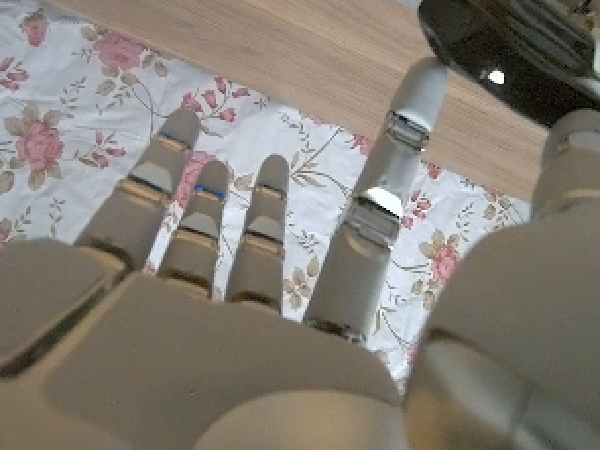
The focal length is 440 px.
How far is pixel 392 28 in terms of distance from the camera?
420 mm

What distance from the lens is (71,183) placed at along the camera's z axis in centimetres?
55.6

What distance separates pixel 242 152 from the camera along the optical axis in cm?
60.7

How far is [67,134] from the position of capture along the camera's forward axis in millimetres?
563

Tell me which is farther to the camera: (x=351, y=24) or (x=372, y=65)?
(x=372, y=65)

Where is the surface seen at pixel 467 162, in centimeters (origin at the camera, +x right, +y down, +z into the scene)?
(24.0, -8.5, 62.4)

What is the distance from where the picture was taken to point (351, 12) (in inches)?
16.39

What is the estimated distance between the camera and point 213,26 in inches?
19.69

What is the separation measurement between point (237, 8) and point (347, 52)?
127mm

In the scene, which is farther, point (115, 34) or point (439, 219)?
point (439, 219)

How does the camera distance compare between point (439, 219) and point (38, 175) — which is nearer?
point (38, 175)

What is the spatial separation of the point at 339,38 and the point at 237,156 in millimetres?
218

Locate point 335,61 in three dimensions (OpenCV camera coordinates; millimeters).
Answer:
(41, -175, 498)

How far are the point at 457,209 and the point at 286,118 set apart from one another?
11.43 inches

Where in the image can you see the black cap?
(508,38)

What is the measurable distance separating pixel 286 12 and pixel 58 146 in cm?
33.8

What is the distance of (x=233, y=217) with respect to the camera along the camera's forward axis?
0.597 m

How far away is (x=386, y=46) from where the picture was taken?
44.7cm
